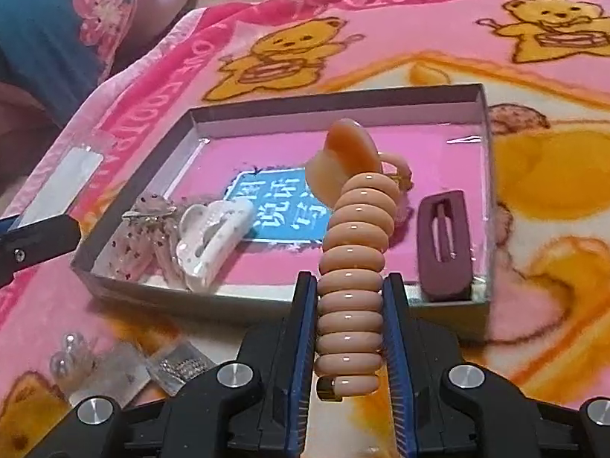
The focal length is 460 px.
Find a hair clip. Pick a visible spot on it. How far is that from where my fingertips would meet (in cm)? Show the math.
Where the fingertips would meet: at (352, 300), depth ≈ 12.9 cm
Hair clip: at (446, 237), depth ≈ 27.3 cm
Forward = object depth - fingertip depth = 27.3 - 12.9 = 14.4 cm
Right of the fingertips ≈ 5.9 cm
Down from the fingertips ≈ 0.2 cm
Straight-line distance = sqrt(forward^2 + right^2 + down^2) = sqrt(14.4^2 + 5.9^2 + 0.2^2) = 15.6 cm
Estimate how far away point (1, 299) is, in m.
0.343
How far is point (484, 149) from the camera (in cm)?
35.2
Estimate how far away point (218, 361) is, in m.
0.262
